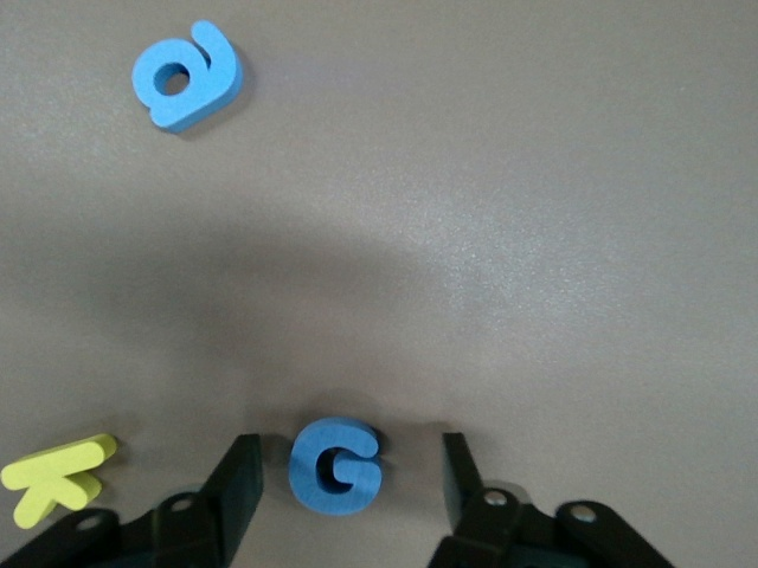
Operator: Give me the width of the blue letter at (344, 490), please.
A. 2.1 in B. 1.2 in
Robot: B
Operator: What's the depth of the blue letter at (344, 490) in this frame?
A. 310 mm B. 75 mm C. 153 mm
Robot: C
